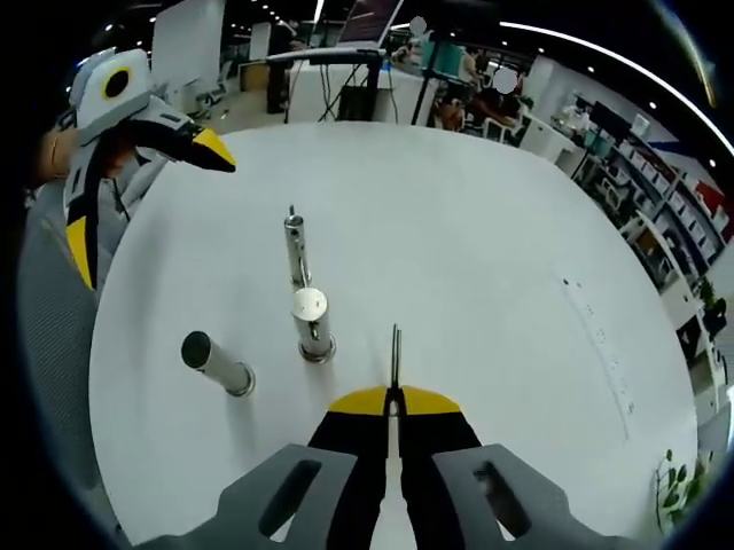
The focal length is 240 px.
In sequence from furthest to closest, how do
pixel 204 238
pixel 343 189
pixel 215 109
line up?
1. pixel 215 109
2. pixel 343 189
3. pixel 204 238

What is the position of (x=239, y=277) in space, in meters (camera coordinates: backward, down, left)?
(-0.187, -0.001, 0.127)

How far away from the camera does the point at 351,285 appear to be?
206 millimetres

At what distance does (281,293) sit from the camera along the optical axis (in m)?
0.188

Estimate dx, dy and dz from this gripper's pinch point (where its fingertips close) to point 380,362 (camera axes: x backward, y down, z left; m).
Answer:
(-0.046, -0.001, 0.006)

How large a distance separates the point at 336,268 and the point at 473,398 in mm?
159

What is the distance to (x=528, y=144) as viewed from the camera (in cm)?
253.4

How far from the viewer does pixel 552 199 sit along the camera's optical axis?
438mm

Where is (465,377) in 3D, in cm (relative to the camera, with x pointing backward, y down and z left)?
(-17.4, 7.8, -6.5)

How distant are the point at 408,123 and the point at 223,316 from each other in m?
2.011

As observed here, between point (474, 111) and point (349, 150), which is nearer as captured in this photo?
point (349, 150)

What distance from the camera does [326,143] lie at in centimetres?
36.4

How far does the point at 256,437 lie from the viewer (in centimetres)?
12.0

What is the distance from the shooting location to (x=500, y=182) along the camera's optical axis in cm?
40.3

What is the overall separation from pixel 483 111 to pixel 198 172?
232.2 centimetres

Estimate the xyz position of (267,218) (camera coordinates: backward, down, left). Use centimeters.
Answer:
(-23.5, -6.6, 12.4)

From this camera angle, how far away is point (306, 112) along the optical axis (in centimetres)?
149.8

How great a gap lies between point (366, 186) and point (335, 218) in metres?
0.079

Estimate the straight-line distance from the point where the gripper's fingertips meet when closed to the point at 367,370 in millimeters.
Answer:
43

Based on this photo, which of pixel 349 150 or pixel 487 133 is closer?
pixel 349 150

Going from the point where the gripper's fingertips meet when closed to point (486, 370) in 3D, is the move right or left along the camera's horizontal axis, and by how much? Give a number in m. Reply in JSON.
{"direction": "right", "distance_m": 0.083}

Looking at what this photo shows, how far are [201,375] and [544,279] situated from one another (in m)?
0.374

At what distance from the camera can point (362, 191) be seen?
289mm

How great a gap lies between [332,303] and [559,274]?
0.303 metres

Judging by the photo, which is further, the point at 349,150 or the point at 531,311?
the point at 349,150

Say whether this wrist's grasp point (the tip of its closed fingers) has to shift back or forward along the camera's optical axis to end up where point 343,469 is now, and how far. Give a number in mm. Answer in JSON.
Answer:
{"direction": "back", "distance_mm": 78}

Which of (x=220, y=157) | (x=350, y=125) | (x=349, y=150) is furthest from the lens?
(x=350, y=125)
